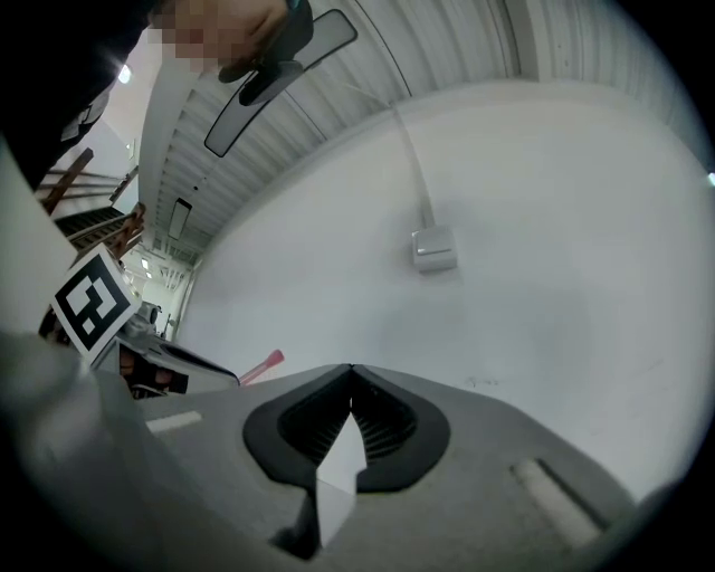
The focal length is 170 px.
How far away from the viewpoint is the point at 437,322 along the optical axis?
0.986 ft

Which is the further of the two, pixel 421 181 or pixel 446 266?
pixel 421 181

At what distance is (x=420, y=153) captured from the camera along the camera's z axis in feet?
1.57

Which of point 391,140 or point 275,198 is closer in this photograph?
point 391,140

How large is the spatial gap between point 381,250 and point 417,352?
10.06 inches

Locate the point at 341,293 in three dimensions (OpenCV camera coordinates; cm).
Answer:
(-3.8, 2.5, 44.6)

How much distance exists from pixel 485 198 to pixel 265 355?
0.80m

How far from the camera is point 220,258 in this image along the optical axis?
1362mm

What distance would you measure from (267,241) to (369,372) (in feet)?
3.02

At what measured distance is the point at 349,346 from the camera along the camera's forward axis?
14.91 inches

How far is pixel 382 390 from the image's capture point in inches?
2.70

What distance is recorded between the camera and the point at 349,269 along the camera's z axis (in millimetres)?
460

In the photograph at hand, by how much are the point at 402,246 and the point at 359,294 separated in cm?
15.9

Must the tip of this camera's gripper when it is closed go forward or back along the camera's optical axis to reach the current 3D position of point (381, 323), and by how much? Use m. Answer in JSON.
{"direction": "forward", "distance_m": 0.253}

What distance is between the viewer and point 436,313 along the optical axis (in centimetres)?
30.8

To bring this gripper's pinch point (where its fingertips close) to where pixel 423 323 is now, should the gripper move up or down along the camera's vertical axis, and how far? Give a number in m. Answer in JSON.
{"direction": "down", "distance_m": 0.025}

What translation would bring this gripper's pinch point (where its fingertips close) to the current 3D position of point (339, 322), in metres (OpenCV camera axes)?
(-0.035, 0.044, 0.311)

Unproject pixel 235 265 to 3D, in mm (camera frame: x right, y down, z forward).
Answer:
(-826, -127, 1013)

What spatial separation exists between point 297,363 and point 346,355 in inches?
6.62

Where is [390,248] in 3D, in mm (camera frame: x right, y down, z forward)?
(87, -89, 414)

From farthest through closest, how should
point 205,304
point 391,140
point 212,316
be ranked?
1. point 205,304
2. point 212,316
3. point 391,140

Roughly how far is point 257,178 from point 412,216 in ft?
5.73

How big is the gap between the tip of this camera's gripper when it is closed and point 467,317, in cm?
27.1

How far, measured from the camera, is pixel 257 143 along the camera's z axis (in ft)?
3.48

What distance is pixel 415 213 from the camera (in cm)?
41.0

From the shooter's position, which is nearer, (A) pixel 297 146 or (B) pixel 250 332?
(B) pixel 250 332

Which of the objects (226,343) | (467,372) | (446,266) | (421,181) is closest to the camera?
(467,372)
